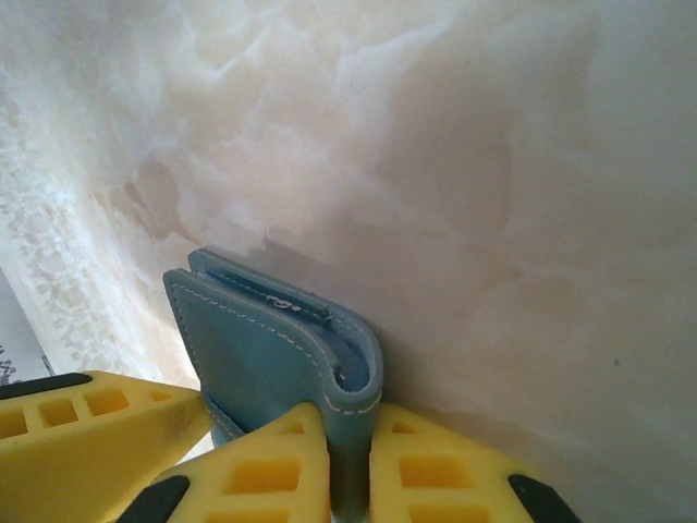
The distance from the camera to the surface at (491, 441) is 78 millimeters.
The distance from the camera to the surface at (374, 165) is 71 millimeters.
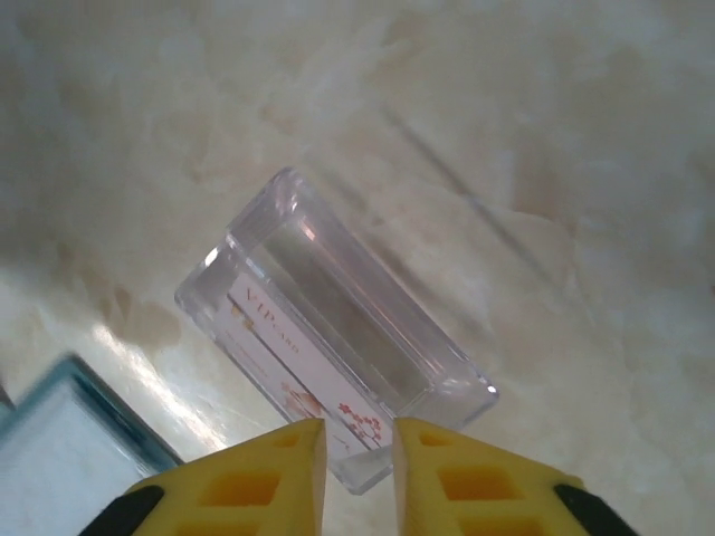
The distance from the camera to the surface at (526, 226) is 199 millimeters.
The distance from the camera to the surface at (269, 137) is 206 millimeters.
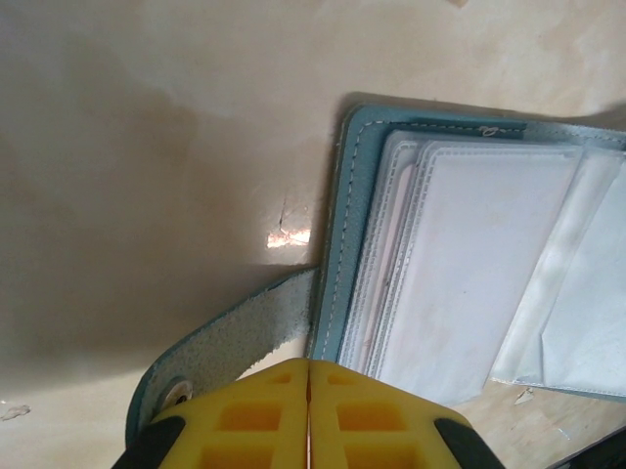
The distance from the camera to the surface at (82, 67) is 62 millimeters.
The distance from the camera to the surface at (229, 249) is 89 millimeters.
